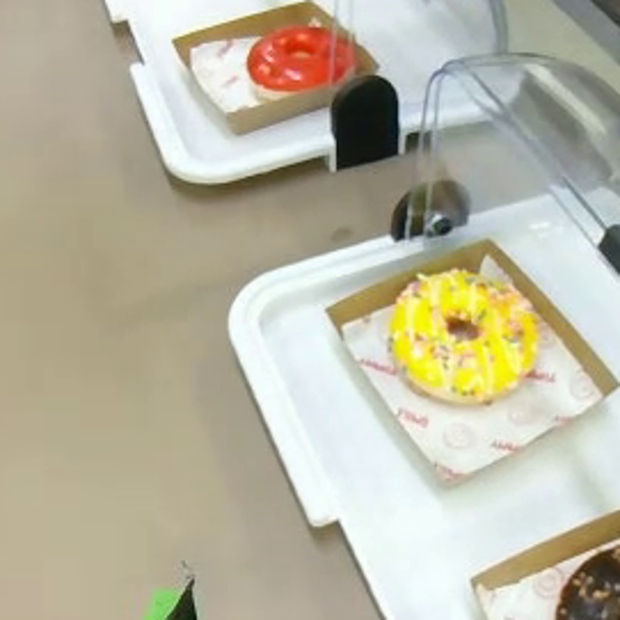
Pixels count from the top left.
From the viewpoint of this photo, the yellow donut is 510 mm away.
Side to side, the width of the yellow donut is about 90 mm.
